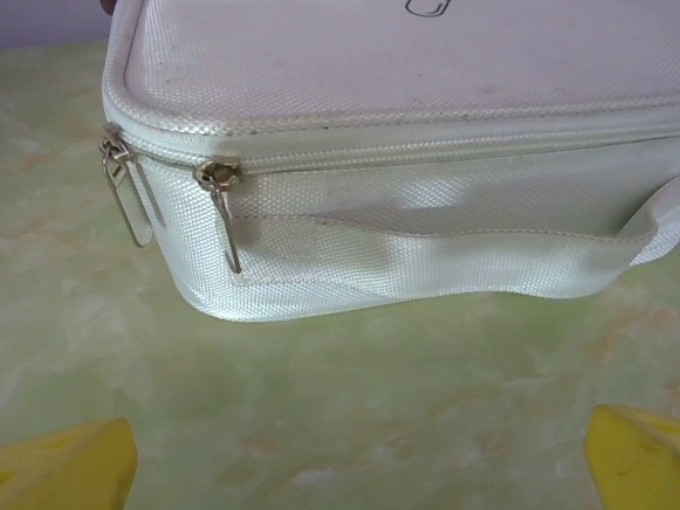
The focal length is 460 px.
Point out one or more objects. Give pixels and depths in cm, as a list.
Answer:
- white zipped pouch (417, 150): 13.0 cm

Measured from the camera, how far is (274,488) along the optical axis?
0.482 feet

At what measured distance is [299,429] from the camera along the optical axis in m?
0.16

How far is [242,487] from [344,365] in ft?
0.18

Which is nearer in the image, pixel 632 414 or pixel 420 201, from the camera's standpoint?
pixel 632 414

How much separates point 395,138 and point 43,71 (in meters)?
0.32

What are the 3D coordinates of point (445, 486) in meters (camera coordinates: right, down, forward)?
(0.035, 0.076, 0.147)

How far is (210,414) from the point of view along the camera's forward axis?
0.16 meters

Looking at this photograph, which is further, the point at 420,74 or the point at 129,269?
the point at 129,269

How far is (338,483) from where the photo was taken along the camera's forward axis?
0.15 metres

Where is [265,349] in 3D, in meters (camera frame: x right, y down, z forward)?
(-0.030, 0.037, 0.181)

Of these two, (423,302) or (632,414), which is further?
(423,302)

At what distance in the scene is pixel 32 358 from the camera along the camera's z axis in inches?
6.94

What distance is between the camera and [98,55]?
34.7 cm

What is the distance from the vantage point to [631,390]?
171 mm

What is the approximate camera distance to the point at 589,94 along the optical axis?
13.9cm

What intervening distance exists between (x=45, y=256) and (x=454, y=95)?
0.19 metres

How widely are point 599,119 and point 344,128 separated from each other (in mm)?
79
